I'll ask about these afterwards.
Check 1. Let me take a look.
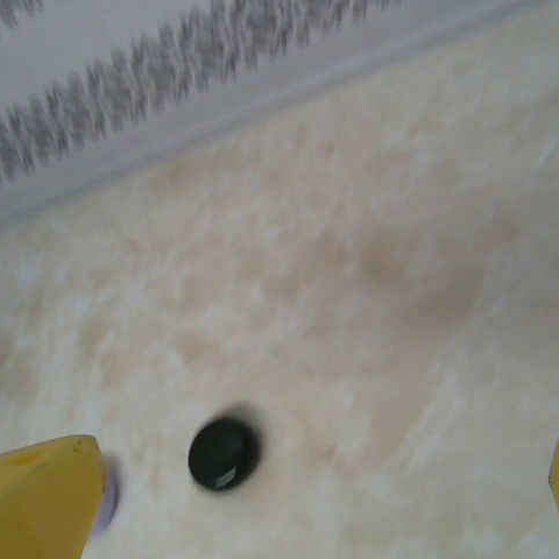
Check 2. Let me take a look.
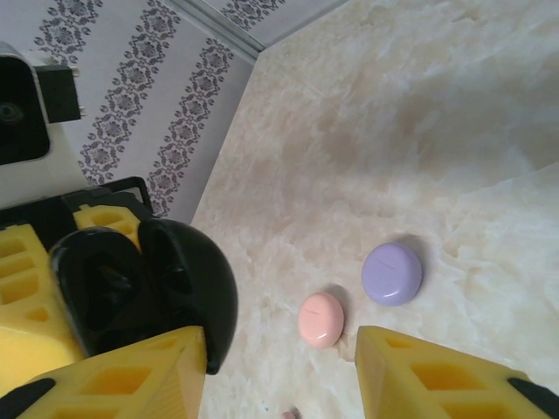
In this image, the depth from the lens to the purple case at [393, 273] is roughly 25.4 centimeters.
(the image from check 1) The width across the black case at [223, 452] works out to 4.5 centimeters.
